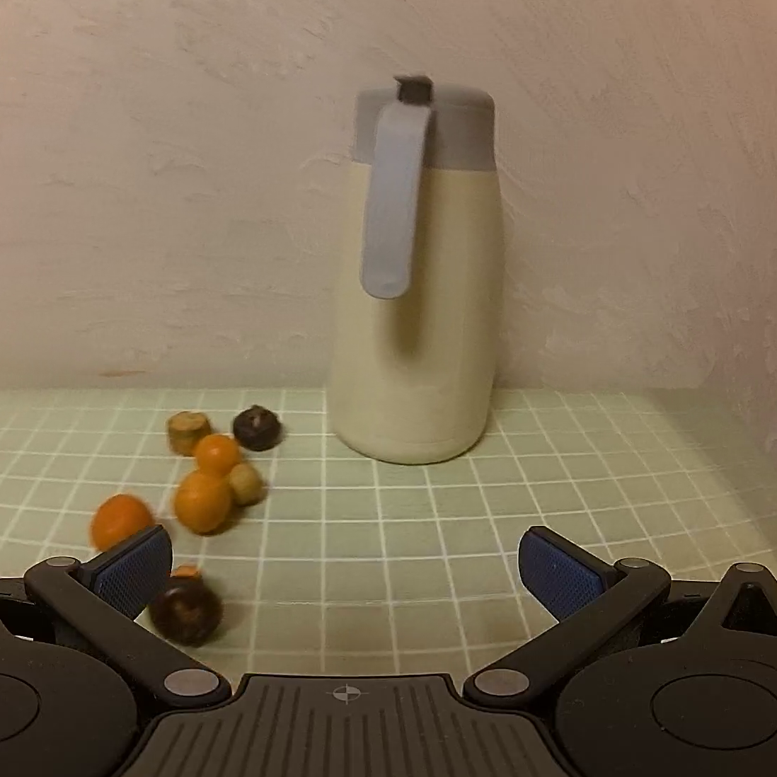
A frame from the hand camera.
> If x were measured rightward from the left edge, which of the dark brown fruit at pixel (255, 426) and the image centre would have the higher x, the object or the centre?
the centre
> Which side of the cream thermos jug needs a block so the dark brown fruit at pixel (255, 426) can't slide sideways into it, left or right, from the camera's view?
left
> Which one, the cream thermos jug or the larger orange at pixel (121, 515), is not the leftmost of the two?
the cream thermos jug
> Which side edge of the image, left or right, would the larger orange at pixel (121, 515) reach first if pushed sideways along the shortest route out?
left
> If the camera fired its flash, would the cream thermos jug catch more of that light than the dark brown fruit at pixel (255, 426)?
yes
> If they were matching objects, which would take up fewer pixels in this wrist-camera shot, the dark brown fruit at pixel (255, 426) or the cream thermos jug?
the dark brown fruit
